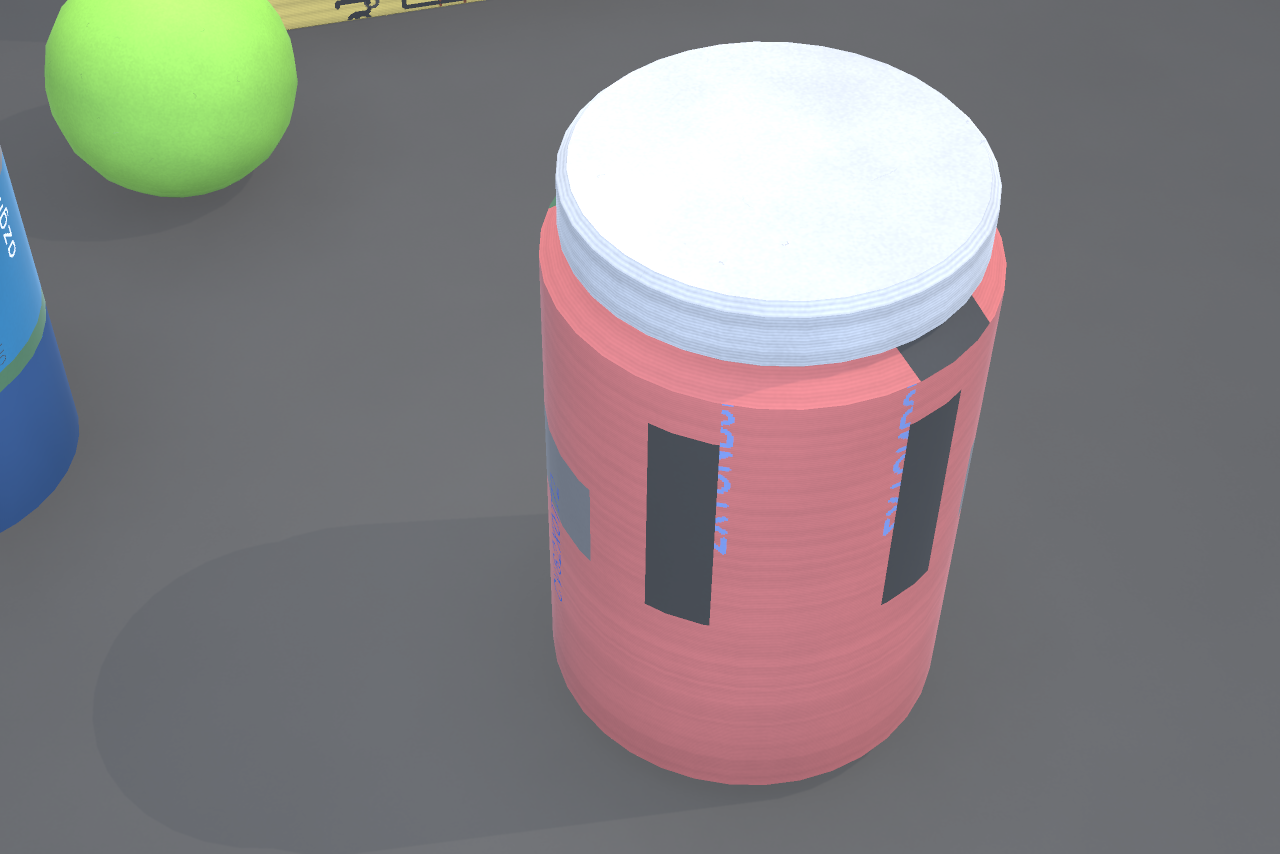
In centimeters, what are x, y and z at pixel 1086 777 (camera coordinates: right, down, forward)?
(9.8, 7.7, 40.9)

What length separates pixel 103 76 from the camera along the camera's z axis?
0.504 m

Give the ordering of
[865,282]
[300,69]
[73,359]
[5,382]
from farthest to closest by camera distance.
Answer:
[300,69], [73,359], [5,382], [865,282]

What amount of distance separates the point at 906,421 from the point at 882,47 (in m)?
0.307

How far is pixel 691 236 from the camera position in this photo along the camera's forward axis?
0.320 m

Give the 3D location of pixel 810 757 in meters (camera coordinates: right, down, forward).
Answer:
(0.036, 0.070, 0.395)

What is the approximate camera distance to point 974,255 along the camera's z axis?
0.320m

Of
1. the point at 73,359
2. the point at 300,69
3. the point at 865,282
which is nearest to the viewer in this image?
the point at 865,282

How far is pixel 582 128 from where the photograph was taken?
1.121 feet

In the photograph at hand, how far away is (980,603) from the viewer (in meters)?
0.443

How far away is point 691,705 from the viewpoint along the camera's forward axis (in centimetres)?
38.2

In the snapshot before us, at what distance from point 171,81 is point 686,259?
0.241 m

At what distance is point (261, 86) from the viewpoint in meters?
0.519

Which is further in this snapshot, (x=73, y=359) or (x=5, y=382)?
(x=73, y=359)

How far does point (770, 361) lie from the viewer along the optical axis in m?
0.315

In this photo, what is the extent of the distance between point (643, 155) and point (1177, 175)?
0.918 ft

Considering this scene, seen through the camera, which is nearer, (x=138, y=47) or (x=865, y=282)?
(x=865, y=282)

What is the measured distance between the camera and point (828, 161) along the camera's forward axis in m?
0.335

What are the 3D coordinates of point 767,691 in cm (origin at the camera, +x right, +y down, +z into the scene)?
(2.6, 5.4, 37.6)

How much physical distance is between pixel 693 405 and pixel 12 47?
37.4cm

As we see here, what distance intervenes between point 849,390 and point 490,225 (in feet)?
0.794

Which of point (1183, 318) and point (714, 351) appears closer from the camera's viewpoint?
point (714, 351)

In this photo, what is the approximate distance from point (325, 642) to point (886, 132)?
183 millimetres
